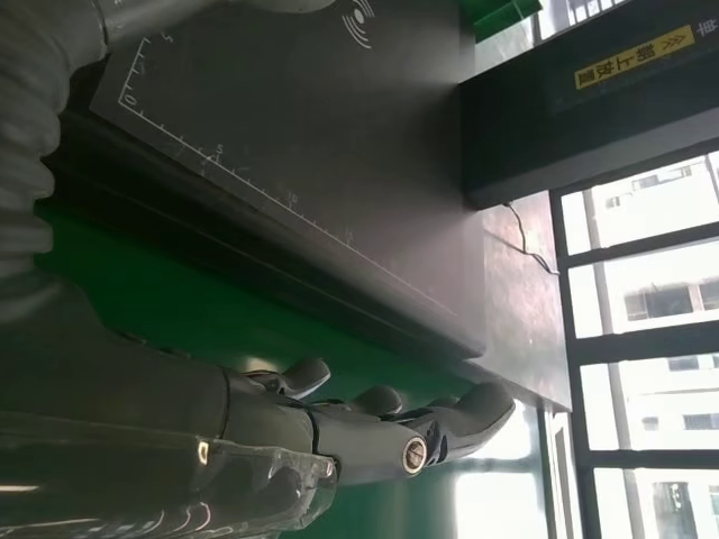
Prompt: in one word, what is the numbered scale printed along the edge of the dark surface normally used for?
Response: measuring

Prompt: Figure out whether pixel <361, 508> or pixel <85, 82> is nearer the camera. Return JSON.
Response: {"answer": "pixel <85, 82>"}

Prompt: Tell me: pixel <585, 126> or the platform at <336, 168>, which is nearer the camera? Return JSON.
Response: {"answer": "platform at <336, 168>"}

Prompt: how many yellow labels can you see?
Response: just one

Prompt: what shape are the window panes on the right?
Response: the window panes are rectangular.

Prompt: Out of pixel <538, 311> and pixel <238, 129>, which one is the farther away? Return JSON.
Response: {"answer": "pixel <538, 311>"}

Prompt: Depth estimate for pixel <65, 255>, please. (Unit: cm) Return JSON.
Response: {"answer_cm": 21.9}

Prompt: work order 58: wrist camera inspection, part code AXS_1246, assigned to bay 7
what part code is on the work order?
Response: the part code is AXS_1246.

